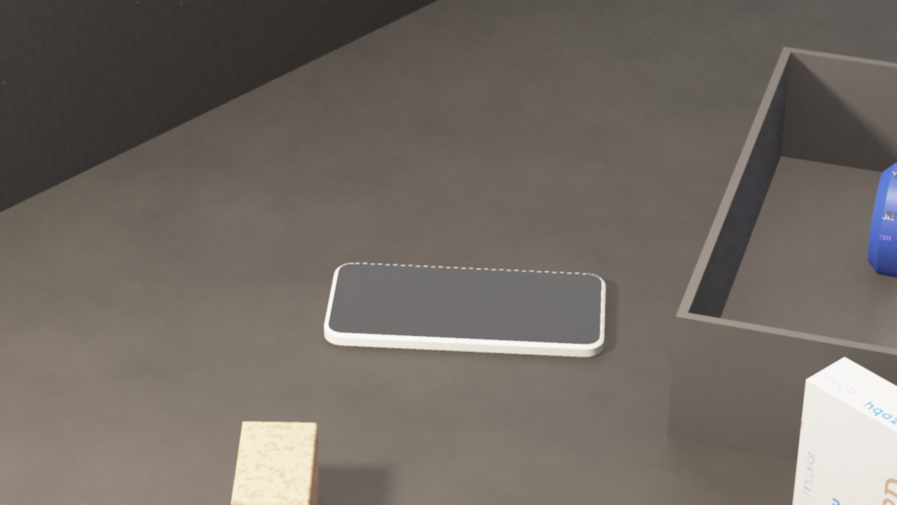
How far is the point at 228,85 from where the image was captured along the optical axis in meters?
1.768

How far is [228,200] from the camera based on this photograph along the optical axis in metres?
1.492

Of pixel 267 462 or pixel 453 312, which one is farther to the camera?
pixel 453 312

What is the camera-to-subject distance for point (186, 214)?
1479 millimetres

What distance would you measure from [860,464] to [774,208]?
32.0 centimetres

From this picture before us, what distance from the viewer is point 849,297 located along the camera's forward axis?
1.407 metres

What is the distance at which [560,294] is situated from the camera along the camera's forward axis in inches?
55.01

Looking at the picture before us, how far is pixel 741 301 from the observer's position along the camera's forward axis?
140.3 cm

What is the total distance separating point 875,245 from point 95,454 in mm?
443

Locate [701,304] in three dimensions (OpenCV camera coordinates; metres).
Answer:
(0.131, 0.027, 1.307)

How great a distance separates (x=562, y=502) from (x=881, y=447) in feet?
0.554

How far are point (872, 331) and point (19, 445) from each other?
464 millimetres

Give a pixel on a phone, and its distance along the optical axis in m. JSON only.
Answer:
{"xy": [467, 310], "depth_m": 1.383}

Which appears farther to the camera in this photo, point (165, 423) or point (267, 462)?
point (165, 423)

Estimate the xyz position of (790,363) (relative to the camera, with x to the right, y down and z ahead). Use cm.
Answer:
(17.0, 5.5, 125.6)

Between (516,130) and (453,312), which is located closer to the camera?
(453,312)

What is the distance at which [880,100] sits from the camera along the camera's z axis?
1497mm

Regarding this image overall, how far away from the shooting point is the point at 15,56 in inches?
63.15
